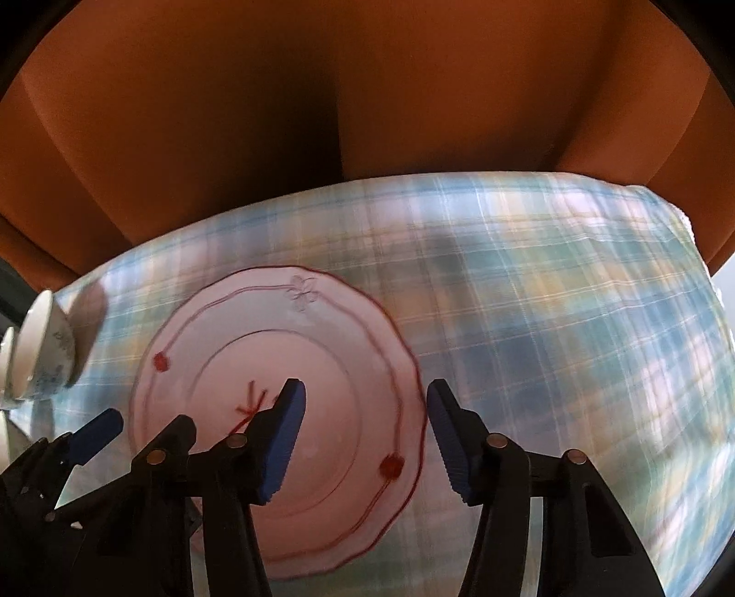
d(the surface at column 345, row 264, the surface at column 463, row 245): 3.5 inches.
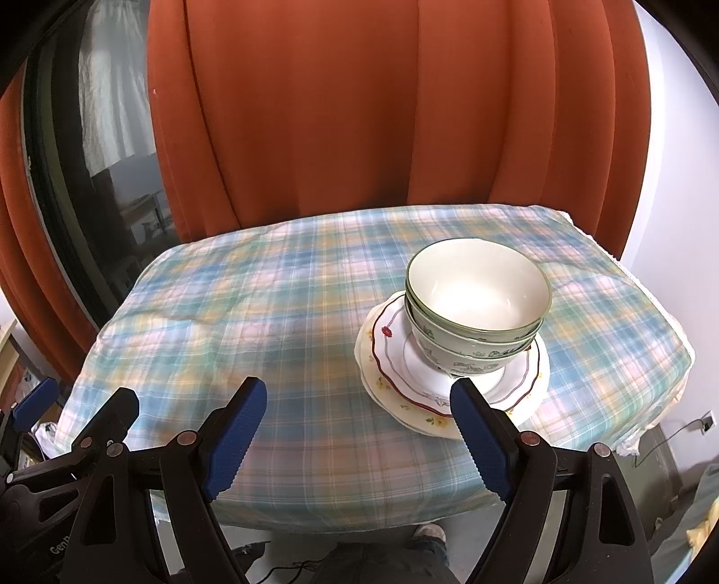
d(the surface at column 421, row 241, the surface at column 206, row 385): 17.9 inches.
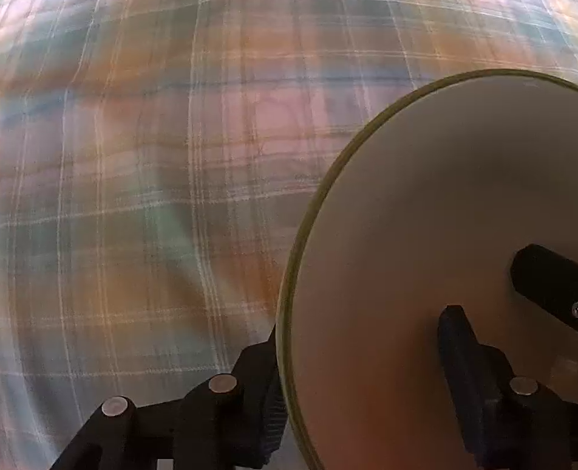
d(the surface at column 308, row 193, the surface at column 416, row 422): 4.2 inches.
